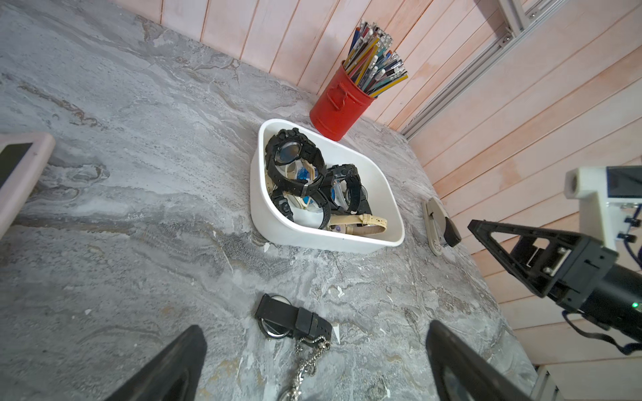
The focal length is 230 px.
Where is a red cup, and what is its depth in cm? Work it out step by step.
Pixel: (342, 103)
Endpoints: (324, 91), (357, 119)
Size in pixels = sqrt((357 - 324)^2 + (119 - 91)^2) = 43 px
Actual size: about 8.3 cm
Distance from the camera = focal length * actual size / size in pixels = 230 * 8.3 / 43 = 44.4 cm
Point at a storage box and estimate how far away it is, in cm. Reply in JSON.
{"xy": [282, 231], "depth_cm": 24.6}
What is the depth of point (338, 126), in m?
0.462
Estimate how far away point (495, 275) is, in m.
0.629
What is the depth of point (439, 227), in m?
0.517
